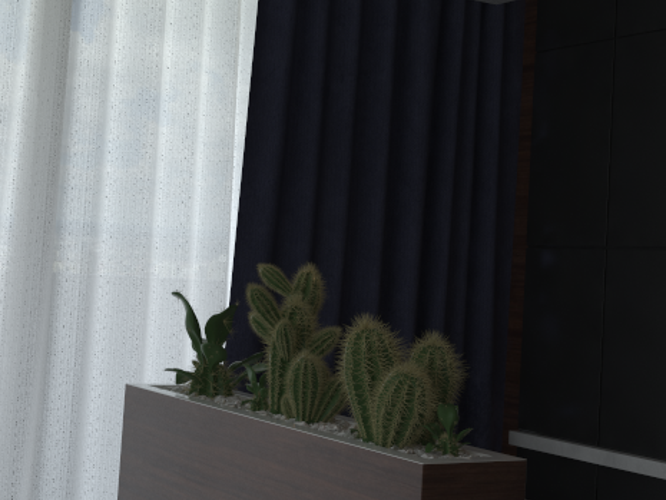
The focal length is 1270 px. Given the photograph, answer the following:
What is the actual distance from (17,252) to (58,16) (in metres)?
0.60

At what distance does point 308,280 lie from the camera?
2.22 metres

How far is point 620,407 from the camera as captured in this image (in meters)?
3.49

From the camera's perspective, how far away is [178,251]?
340 cm

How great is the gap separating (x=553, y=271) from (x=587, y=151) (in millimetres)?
377

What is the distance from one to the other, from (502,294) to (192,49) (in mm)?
1249

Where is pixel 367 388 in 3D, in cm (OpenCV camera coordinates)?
(5, 20, 185)

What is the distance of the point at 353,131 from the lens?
11.8ft

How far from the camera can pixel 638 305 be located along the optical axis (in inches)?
136

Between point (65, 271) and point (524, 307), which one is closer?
point (65, 271)

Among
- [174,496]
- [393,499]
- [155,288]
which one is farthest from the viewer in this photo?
[155,288]

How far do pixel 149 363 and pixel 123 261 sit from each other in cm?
29

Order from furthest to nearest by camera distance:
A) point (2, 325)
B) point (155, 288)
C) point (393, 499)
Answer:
point (155, 288) > point (2, 325) > point (393, 499)

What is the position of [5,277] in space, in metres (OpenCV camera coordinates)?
(-0.82, 0.07, 3.21)

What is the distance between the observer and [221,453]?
7.16 ft

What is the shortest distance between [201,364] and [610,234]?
61.6 inches

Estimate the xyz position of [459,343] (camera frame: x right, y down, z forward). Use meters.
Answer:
(0.38, 0.28, 3.81)

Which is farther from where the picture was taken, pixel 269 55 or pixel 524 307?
pixel 524 307

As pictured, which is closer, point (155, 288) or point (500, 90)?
point (155, 288)

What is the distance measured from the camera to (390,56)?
11.9ft

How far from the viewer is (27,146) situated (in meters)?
3.22

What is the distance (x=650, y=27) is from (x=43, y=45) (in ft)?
5.38

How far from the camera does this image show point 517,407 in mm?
3887
